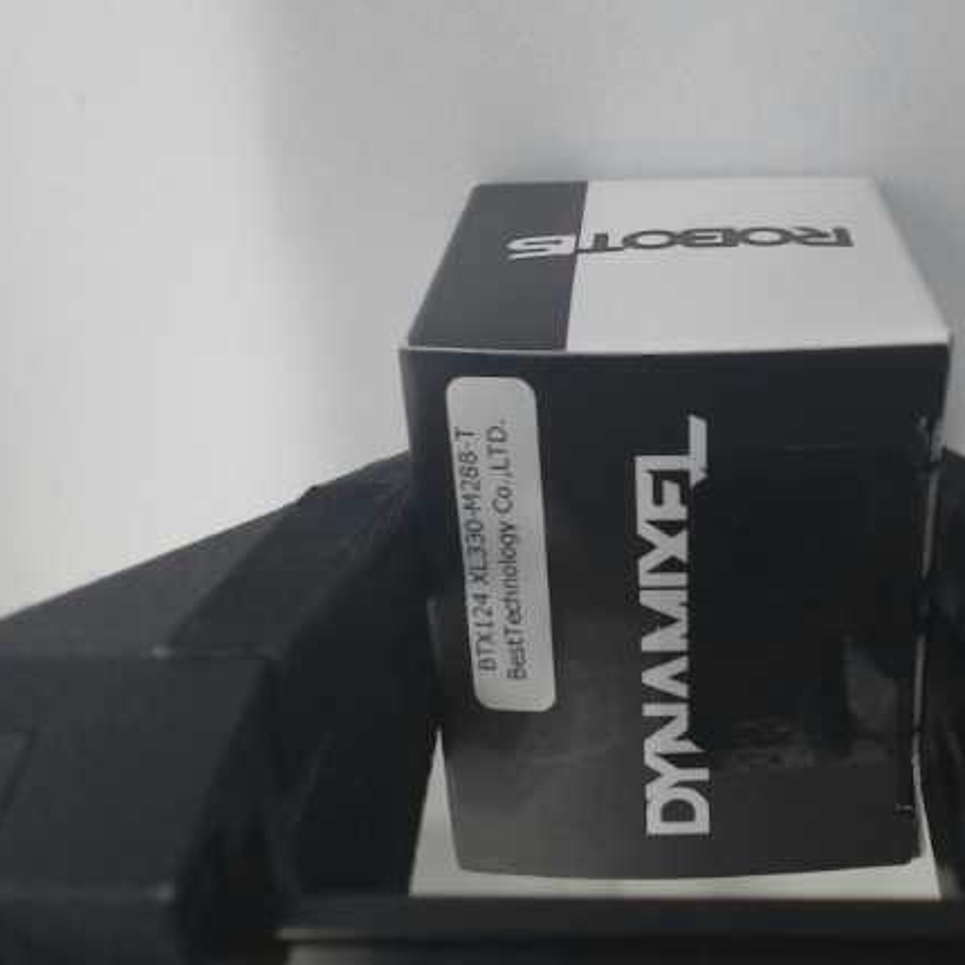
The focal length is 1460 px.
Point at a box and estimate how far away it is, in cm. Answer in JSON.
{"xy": [676, 382], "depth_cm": 12.1}
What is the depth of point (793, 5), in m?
0.166
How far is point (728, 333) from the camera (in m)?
0.122
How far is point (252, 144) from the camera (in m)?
0.176
